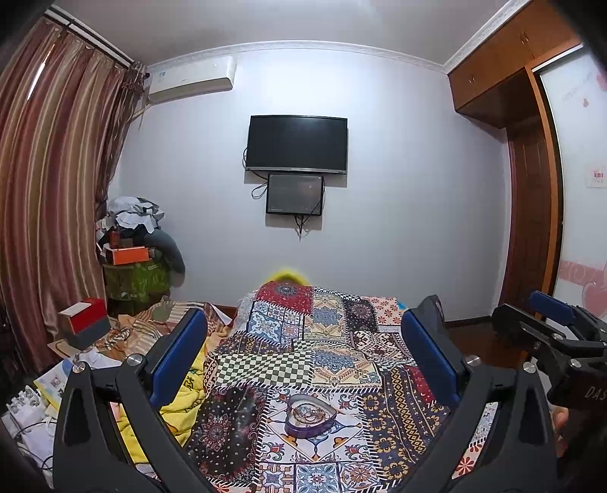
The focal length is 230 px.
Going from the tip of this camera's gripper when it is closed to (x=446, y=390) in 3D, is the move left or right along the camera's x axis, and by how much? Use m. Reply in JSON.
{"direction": "right", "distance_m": 0.057}

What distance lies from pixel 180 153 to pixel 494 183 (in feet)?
9.56

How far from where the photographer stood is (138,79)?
1.41m

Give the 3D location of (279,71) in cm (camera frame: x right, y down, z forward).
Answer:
(-21.7, -147.7, 158.2)

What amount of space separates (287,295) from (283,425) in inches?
26.75

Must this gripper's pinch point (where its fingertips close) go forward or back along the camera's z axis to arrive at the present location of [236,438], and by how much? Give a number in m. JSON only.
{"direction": "forward", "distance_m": 0.187}

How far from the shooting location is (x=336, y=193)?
5.576 ft

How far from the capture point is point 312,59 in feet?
5.13

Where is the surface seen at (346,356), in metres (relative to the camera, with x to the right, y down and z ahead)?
(0.120, 0.321, 0.609)

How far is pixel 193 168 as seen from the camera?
5.516ft

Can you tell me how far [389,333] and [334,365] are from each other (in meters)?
0.45

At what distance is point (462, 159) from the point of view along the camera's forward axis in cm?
164.4

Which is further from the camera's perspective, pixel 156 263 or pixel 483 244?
pixel 483 244

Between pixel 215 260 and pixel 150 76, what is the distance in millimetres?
2087

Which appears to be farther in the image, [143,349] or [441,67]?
[441,67]

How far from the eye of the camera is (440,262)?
1.75 meters

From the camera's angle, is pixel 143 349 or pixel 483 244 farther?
pixel 483 244

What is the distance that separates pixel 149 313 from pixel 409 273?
1.87m

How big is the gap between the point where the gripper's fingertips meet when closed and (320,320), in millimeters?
841

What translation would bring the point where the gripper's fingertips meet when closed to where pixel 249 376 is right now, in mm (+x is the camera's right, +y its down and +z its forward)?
(-132, 283, 355)

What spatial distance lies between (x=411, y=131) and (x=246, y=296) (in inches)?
69.29

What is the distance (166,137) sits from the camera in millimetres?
1650

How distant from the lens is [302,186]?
1.62 meters

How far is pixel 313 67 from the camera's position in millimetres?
1575

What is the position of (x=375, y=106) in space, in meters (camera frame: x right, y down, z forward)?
(0.579, -1.132, 1.613)
